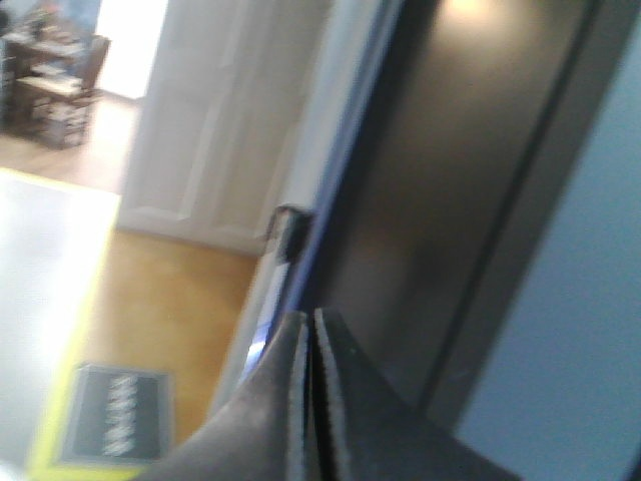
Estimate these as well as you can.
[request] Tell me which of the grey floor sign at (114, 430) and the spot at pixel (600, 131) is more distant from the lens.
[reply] grey floor sign at (114, 430)
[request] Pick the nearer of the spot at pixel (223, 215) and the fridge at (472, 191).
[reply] fridge at (472, 191)
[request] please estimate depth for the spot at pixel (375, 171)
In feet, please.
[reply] 3.4
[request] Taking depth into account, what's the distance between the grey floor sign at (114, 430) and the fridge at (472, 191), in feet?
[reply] 4.2
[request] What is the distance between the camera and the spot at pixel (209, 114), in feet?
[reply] 9.4
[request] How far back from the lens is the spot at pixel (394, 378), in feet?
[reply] 2.7
